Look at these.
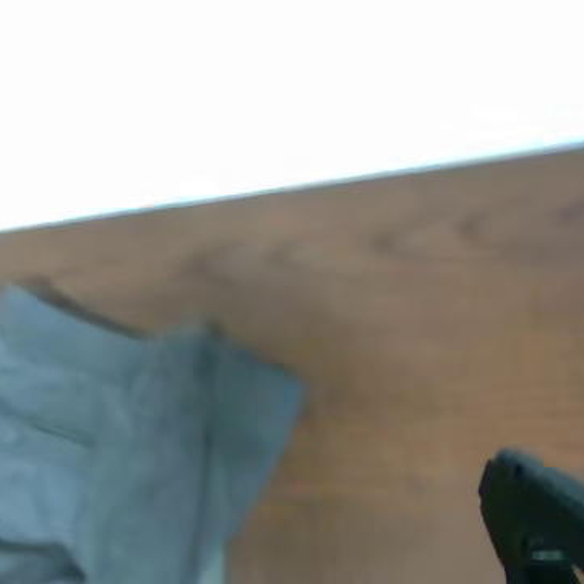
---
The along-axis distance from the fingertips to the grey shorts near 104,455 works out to 21.0cm.
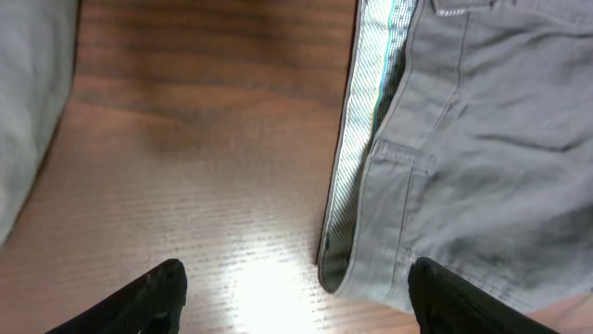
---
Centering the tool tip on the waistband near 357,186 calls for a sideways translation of 4.1cm right.
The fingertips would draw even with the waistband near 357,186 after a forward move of 10.8cm.
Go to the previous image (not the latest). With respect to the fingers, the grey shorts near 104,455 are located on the left.
